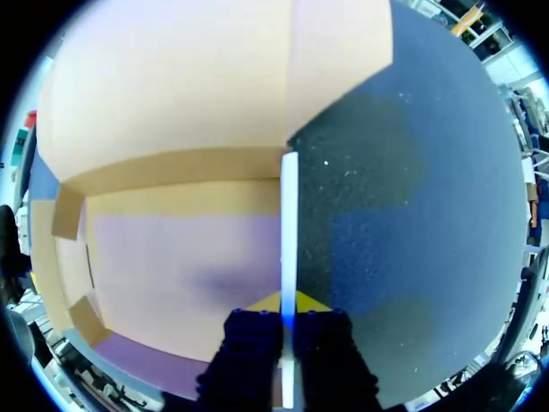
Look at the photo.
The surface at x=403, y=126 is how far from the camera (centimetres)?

It's about 10.8cm away.

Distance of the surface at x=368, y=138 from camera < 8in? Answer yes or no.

yes

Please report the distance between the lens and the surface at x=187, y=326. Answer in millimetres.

106mm.

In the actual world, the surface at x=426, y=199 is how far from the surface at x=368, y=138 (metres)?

Roughly 0.064m in a straight line.

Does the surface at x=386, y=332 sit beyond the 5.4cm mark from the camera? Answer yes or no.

yes

